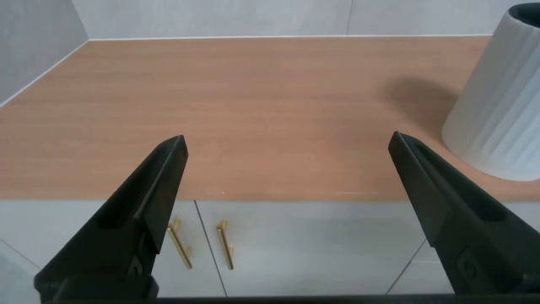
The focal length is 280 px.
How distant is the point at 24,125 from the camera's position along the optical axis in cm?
50.9

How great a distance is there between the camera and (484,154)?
0.392 metres

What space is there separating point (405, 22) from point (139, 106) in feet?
2.494

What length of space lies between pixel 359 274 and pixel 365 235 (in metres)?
0.185

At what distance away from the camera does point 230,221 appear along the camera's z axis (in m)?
0.439

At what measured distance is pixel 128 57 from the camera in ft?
2.402

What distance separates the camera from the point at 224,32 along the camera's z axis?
0.823 metres

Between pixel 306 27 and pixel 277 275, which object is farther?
pixel 306 27

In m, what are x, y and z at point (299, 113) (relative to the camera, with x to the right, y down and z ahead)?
(0.059, -0.077, 0.522)

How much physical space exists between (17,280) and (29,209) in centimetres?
34.8

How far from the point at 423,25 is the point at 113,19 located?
912 mm

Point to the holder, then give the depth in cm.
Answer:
(498,101), 35.2 cm

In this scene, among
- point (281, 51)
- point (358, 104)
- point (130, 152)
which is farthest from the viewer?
point (281, 51)

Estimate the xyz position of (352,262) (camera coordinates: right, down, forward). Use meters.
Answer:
(0.169, 0.219, 0.553)

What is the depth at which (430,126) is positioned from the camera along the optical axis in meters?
0.489

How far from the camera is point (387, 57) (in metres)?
0.727

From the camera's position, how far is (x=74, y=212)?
1.346 feet

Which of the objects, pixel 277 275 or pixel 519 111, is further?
pixel 277 275
